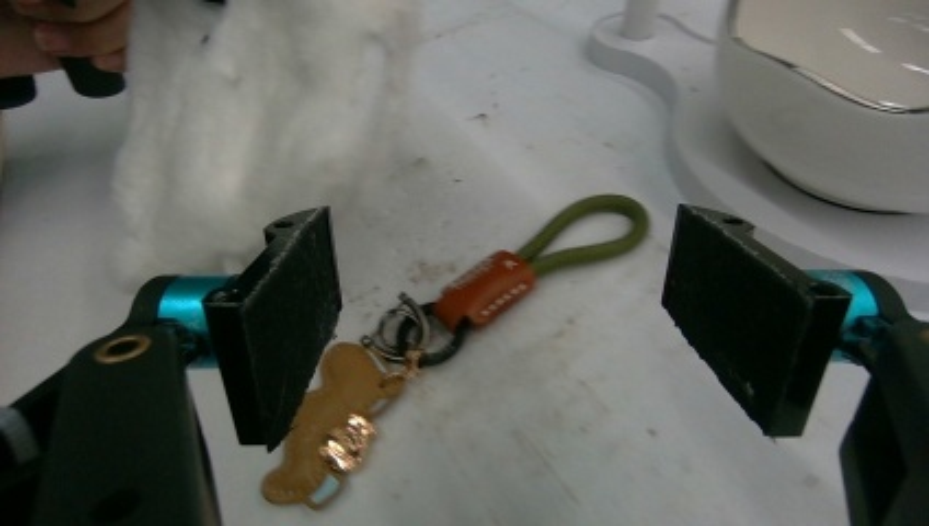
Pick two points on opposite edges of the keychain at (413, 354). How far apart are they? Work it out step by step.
Real size: about 17.3 cm
Edges: (266, 478), (604, 195)
Size in pixels = sqrt((604 - 266)^2 + (478 - 195)^2) = 441 px
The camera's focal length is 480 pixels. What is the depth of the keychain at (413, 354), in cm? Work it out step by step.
Distance from the camera = focal length * real size / size in pixels = 480 * 17.3 / 441 = 18.8 cm
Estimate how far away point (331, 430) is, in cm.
16.0
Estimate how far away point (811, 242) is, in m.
0.18
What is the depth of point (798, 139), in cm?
16.3
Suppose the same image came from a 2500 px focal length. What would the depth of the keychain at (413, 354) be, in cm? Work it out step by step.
Distance from the camera = focal length * real size / size in pixels = 2500 * 17.3 / 441 = 98.1 cm
